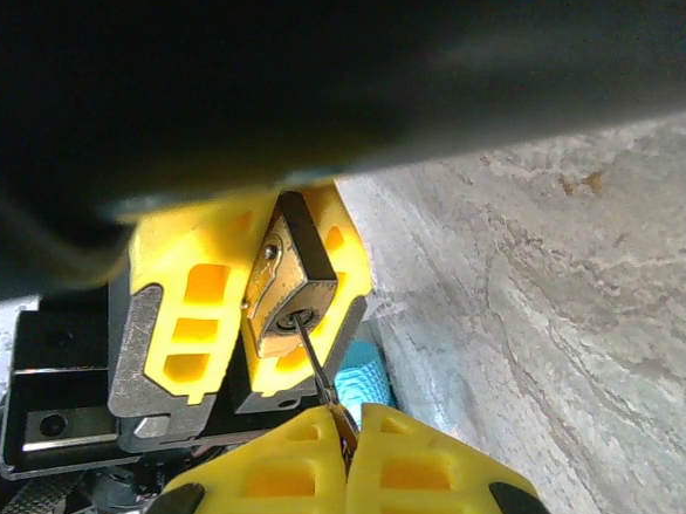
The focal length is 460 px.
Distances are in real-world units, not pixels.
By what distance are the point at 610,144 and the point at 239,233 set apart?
7.1cm

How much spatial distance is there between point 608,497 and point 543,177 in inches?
2.81

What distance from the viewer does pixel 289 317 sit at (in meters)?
0.093

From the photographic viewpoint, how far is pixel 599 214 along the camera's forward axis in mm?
84

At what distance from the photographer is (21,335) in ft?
0.417

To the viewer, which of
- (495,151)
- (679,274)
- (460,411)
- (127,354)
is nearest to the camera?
(679,274)

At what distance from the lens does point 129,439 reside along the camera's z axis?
4.27 inches

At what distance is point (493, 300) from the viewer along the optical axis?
13.1cm

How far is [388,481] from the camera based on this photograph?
2.82 inches

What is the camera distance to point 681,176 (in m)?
0.067

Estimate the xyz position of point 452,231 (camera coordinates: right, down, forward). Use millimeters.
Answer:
(35, -8, 147)

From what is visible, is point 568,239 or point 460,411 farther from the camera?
point 460,411

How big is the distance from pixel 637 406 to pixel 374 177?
0.508 ft

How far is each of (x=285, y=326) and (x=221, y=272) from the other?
1.8 centimetres

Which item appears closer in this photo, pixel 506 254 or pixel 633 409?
pixel 633 409

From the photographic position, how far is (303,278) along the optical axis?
0.276ft

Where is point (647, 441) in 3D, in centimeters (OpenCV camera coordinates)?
(5.7, 3.5, 8.5)

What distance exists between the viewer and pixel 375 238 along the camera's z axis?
24.1 centimetres

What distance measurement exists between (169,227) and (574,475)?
0.362 ft

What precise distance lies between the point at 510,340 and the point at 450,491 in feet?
0.232

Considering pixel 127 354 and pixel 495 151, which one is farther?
pixel 495 151

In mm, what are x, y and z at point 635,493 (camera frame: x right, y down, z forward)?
(59, 47, 91)

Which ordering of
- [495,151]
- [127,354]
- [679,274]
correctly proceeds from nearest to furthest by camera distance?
[679,274] < [127,354] < [495,151]
